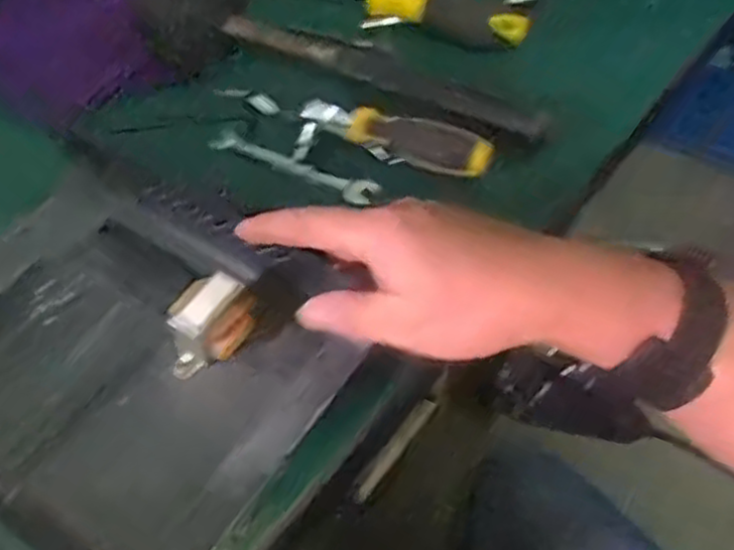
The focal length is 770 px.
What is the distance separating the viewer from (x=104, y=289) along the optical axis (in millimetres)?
406

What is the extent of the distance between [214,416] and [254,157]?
195 millimetres

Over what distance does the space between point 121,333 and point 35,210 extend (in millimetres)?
109

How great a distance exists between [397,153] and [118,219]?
6.82 inches

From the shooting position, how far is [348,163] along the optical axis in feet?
1.61

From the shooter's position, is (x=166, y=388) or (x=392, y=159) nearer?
(x=166, y=388)

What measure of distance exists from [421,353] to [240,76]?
0.27 meters

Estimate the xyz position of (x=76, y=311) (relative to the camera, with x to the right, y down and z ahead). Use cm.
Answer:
(-15.4, 1.9, 39.7)

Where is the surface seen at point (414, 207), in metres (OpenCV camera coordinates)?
(0.021, -0.030, 0.335)

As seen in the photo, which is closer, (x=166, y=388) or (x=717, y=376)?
(x=717, y=376)

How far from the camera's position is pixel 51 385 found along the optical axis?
1.225 ft

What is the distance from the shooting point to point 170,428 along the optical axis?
1.182 ft

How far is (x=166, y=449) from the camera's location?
1.160 feet

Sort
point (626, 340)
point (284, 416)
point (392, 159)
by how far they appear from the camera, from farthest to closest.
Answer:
point (392, 159), point (284, 416), point (626, 340)

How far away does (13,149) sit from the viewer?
1.529 ft

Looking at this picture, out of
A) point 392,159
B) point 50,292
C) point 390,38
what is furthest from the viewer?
point 390,38

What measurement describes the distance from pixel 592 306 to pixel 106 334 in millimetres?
236

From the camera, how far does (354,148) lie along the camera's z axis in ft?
1.61

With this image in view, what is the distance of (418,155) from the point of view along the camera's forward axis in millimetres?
475

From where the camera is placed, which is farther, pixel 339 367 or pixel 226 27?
pixel 226 27

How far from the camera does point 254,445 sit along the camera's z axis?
0.36 m

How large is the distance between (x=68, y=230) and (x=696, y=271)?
32.8cm

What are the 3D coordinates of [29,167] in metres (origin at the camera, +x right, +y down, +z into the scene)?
(-0.206, -0.066, 0.458)
